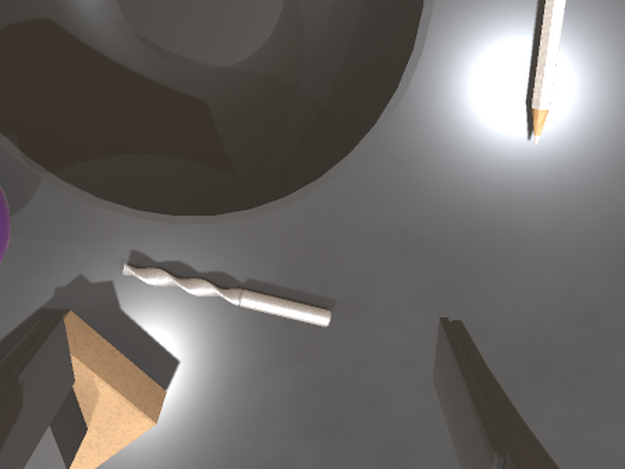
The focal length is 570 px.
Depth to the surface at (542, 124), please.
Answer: approximately 22.7 cm
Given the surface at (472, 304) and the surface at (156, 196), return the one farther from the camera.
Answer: the surface at (472, 304)
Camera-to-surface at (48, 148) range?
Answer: approximately 18.8 cm
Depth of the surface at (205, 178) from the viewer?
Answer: approximately 20.4 cm
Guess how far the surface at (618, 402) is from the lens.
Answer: approximately 29.3 cm
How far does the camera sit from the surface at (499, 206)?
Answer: approximately 24.7 cm
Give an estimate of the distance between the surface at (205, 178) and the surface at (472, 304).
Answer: approximately 14.0 cm
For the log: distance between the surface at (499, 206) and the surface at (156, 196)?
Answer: approximately 14.5 cm
